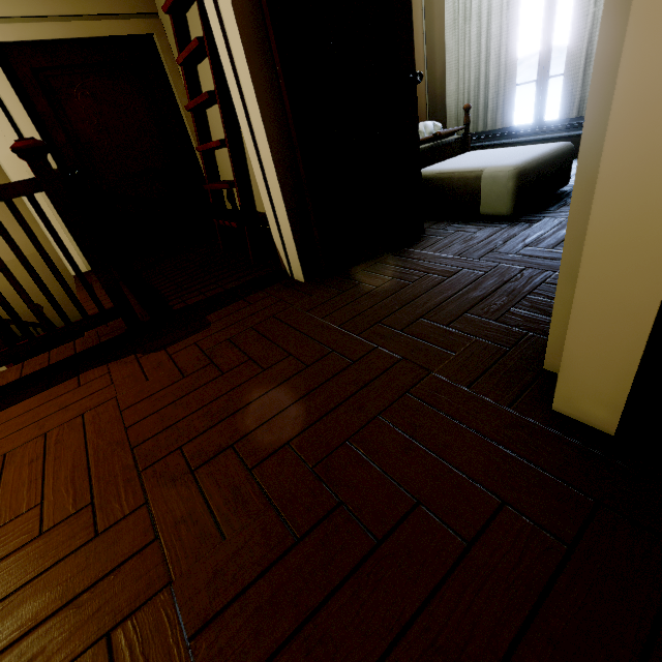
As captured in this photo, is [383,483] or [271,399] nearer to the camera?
[383,483]

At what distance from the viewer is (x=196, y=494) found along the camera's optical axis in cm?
100

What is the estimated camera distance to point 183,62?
2.58 metres

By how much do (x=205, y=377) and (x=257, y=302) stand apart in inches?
28.7

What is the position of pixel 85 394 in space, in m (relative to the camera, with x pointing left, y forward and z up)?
(1.19, 1.60, -0.31)

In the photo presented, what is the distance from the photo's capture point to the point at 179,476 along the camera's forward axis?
42.1 inches

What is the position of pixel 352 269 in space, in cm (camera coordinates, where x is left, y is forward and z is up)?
(-15, 228, 42)

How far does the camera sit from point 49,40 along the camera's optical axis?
10.7 feet

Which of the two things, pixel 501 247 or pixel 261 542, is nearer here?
pixel 261 542

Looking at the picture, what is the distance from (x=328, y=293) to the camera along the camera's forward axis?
2029mm

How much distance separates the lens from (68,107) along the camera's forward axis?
139 inches

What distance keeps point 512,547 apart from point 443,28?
18.3 ft

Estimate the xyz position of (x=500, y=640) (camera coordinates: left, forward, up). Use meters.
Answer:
(-0.31, 0.60, -0.56)

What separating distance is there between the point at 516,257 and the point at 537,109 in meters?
3.12

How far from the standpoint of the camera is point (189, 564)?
829mm

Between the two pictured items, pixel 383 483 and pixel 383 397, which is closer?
pixel 383 483

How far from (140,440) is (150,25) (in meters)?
4.62

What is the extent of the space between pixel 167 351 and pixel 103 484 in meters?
0.83

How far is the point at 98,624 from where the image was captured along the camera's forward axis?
0.76 m

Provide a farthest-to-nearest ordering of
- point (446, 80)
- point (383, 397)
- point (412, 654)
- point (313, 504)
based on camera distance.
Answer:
point (446, 80)
point (383, 397)
point (313, 504)
point (412, 654)

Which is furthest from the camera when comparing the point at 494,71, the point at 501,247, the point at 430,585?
the point at 494,71

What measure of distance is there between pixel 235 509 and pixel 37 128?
452 centimetres

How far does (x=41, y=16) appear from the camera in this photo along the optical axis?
10.3ft
